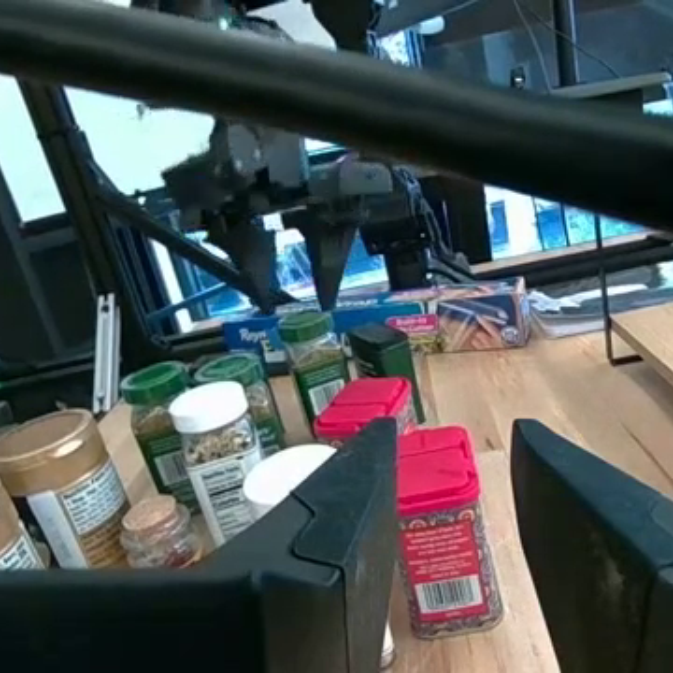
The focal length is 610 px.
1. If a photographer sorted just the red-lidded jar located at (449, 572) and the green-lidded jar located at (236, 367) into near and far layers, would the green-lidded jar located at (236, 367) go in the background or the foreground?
The background
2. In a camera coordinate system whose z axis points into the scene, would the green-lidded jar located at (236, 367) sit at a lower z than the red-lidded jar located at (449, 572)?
No
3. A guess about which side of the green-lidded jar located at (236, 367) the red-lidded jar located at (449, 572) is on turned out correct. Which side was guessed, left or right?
Right
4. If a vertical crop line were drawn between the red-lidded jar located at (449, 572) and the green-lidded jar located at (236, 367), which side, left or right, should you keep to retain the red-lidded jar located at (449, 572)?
Right
